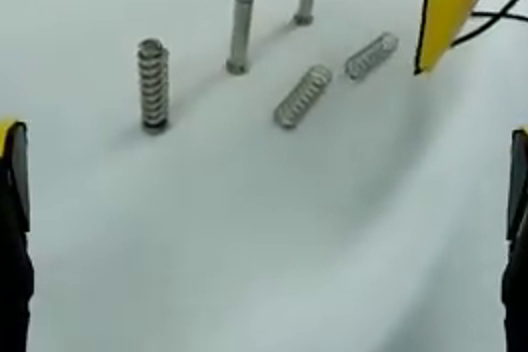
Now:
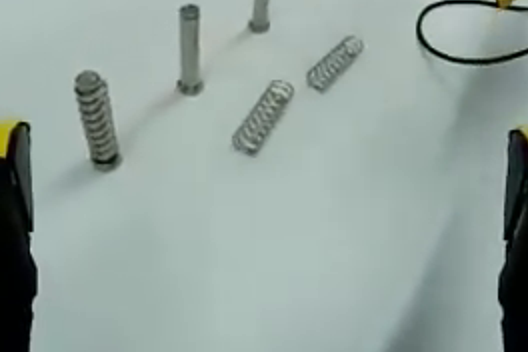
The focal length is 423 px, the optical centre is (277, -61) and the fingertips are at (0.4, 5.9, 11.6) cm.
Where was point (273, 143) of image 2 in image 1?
[308, 124]
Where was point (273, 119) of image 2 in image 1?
[310, 101]
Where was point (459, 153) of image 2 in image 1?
[477, 147]
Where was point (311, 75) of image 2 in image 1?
[348, 64]
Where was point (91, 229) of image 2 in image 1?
[132, 190]
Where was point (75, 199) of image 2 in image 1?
[121, 159]
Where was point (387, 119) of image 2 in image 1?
[414, 110]
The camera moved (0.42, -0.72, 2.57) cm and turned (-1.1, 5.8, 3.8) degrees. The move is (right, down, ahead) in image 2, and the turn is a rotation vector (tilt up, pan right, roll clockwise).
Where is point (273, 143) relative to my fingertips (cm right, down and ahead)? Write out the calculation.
Match in image 1: (308, 124)
Lens distortion: too large to triangulate
Depth ~ 21.2 cm
Right of the camera ~ -0.2 cm
Down from the camera ~ 11.1 cm
From the fingertips = (right, down, depth) - fingertips = (-0.2, 11.1, 21.2) - (0.4, 5.9, 11.6) = (-0.6, 5.2, 9.6) cm
Would the fingertips close on that exact spot? no
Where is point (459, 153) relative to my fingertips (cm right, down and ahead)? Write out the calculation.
Match in image 1: (477, 147)
Lens distortion: large, but it has little effect on this depth
Without the rotation = (477, 147) rotated by (1.1, -5.8, -3.8) degrees = (438, 117)
Shift in y = 117 - 153 = -36 px
Pixels from centre = 117 - (-61) = 178 px
Depth = (focal length * move down - pixels from centre * move ahead) / shift = (423 * (-0.72) - 178 * 2.57) / (-36) = (-304.56 - 457.46) / (-36) = -762.02 / (-36) = 21.2 cm
Right of the camera ~ 10.8 cm
Down from the camera ~ 12.7 cm
From the fingertips = (right, down, depth) - fingertips = (10.8, 12.7, 21.2) - (0.4, 5.9, 11.6) = (10.4, 6.8, 9.6) cm
Would the fingertips close on that exact spot? no
